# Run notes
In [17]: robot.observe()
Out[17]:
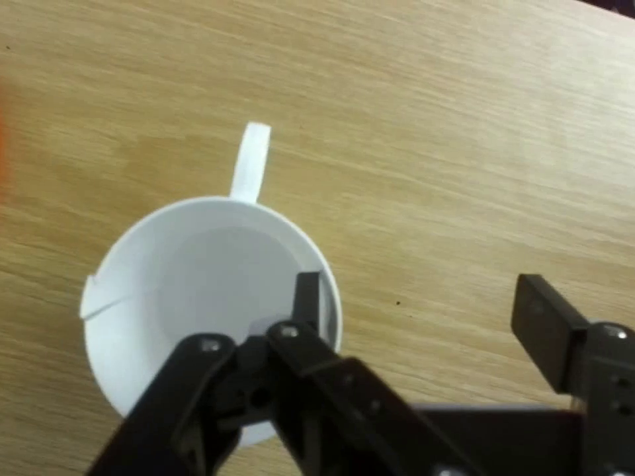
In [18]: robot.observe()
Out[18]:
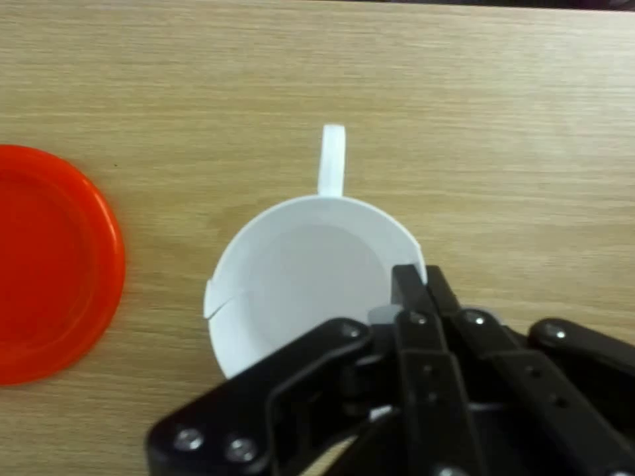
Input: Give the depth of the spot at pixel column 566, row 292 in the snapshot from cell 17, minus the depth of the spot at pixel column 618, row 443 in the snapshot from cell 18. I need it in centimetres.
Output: 17.0 centimetres
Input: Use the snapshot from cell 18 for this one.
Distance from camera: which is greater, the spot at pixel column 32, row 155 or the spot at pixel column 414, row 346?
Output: The spot at pixel column 32, row 155
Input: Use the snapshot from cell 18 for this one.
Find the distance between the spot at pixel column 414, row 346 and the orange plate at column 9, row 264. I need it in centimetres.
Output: Roughly 26.6 centimetres
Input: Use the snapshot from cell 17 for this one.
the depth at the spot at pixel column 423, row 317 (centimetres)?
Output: Roughly 23.8 centimetres
